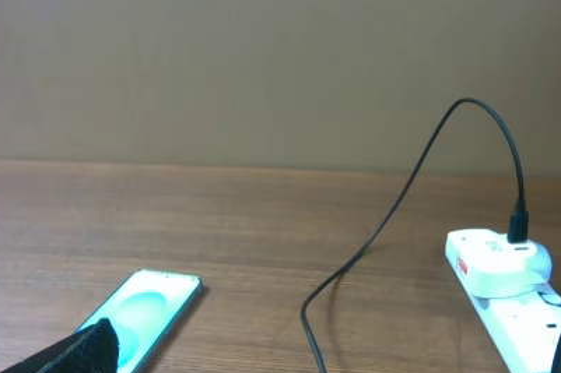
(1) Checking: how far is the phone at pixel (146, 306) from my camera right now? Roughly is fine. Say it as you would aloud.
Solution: Thirty-seven centimetres.
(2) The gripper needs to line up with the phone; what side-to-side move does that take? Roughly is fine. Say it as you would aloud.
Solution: Sixteen centimetres left.
